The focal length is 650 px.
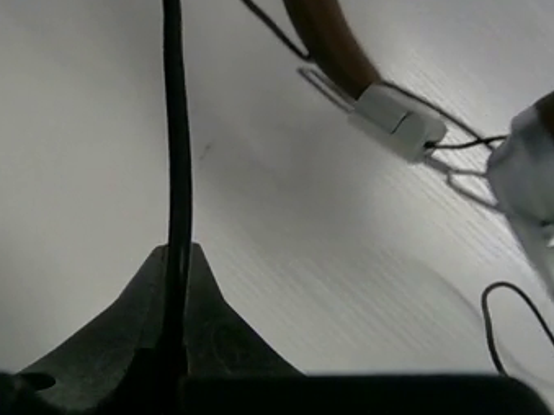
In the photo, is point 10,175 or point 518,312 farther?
point 518,312

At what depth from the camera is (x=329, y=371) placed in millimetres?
394

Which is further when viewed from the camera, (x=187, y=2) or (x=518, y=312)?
(x=518, y=312)

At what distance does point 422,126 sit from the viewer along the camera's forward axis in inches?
8.30

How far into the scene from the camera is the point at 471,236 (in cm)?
39.8

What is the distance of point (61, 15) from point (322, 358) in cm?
25.5

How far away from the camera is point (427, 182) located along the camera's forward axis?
1.288 feet

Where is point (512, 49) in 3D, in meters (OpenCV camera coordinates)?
(0.138, -0.093, 0.393)

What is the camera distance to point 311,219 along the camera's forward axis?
0.387 metres

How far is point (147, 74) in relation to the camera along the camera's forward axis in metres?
0.372

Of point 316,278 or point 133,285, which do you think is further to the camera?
point 316,278

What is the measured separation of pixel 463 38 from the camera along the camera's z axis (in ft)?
1.278

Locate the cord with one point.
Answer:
(174, 103)

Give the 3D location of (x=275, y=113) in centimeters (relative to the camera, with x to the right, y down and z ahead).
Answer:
(-0.2, -5.5, 38.1)

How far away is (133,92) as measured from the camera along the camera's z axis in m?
0.371

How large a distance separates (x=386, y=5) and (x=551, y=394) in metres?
0.251

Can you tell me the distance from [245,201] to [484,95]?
154mm

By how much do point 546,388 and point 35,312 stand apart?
307 mm
